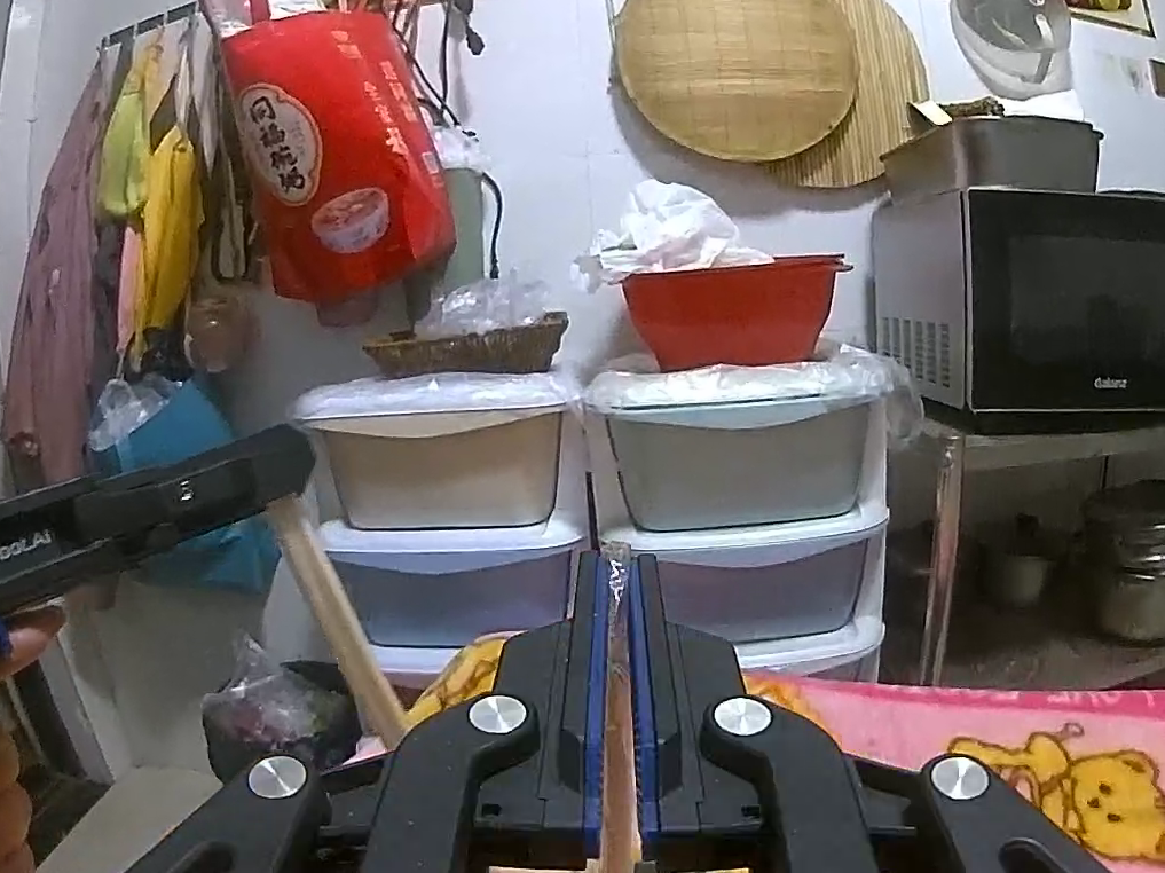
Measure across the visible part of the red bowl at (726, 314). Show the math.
Real span ≈ 23.8 cm
Edges: (635, 325), (830, 305)
Span in pixels = √((830 − 635)² + (325 − 305)²) = 196 px
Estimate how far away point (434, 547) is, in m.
0.804
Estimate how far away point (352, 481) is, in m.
0.833
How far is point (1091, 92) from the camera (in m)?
1.021
